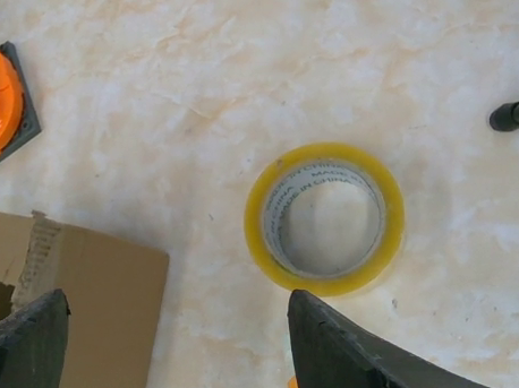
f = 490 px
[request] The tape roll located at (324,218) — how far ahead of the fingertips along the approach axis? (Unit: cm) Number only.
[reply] 16.8
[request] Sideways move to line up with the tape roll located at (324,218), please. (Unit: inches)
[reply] 4.2 to the right
